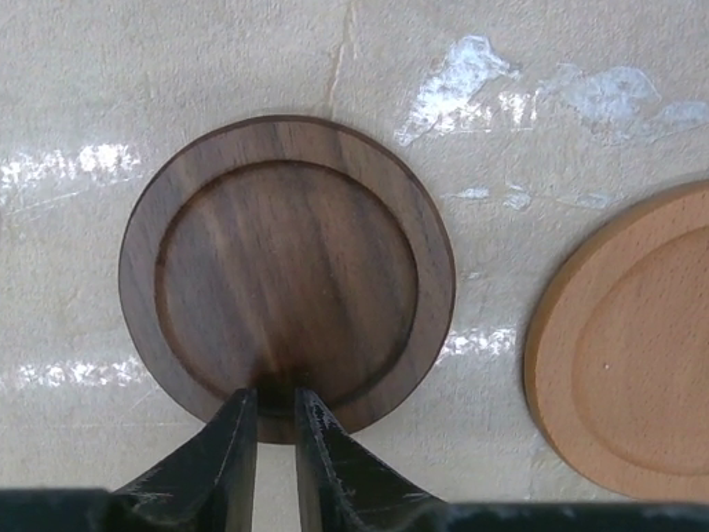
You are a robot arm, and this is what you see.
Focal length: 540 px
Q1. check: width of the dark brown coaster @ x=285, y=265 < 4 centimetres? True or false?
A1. false

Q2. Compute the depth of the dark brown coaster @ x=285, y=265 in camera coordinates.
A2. 5.6 inches

